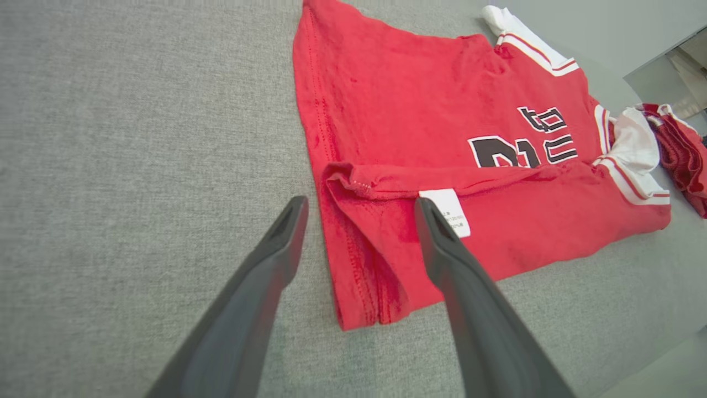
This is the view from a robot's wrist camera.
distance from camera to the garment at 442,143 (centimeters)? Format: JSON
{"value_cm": 21.2}

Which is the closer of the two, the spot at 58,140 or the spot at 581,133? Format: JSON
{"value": "spot at 58,140"}

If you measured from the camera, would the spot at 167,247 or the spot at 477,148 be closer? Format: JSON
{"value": "spot at 167,247"}

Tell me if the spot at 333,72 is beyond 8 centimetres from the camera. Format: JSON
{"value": true}

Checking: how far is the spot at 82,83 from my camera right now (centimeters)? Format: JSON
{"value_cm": 13.8}

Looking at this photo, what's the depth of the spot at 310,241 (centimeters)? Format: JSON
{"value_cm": 15.3}

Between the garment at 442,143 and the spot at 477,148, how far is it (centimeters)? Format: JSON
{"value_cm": 3.5}

